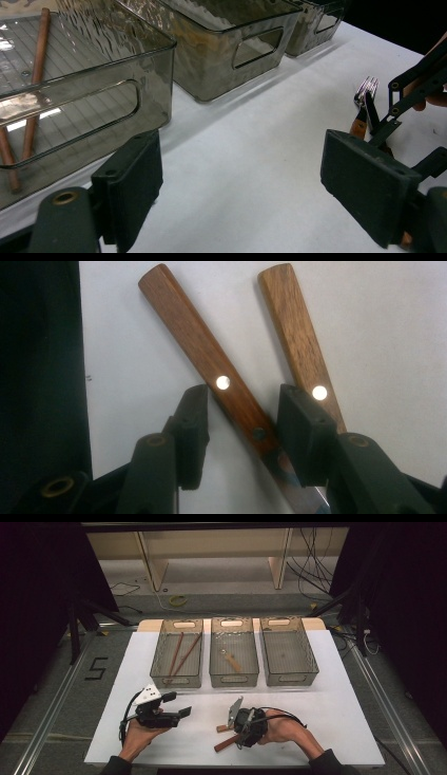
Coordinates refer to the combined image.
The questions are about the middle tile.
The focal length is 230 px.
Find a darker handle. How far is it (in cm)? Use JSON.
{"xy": [211, 366], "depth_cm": 10.1}
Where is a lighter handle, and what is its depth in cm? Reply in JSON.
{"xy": [295, 329], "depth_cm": 10.1}
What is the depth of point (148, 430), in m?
0.111
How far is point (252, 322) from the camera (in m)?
0.112
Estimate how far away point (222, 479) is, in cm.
11.0
